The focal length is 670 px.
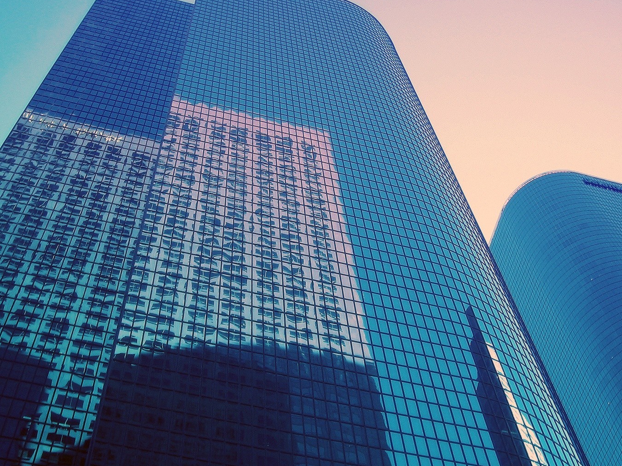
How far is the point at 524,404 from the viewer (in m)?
72.2

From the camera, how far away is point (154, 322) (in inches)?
2751

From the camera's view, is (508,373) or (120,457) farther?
(508,373)

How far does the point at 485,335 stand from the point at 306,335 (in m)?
22.0

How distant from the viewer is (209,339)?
227 feet

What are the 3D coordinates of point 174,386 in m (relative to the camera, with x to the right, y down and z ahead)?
(-12.53, 14.18, 63.44)

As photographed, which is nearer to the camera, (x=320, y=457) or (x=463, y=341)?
(x=320, y=457)

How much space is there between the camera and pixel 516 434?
67.2m

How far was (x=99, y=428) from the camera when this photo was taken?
58402 mm

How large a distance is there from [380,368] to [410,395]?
4.56m

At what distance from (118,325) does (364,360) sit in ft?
83.6

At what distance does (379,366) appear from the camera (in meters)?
71.5

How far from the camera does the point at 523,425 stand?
68754 millimetres

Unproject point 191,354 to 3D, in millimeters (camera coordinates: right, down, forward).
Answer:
(-11653, 11960, 67279)

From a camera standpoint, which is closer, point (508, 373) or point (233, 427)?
point (233, 427)

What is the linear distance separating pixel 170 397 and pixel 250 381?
775 cm

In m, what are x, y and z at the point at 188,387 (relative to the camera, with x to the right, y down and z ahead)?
(-11.26, 14.37, 63.61)

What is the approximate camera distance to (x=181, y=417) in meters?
60.8

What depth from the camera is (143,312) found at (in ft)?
232

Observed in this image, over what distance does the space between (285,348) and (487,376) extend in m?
22.5

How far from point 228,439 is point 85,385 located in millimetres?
21243
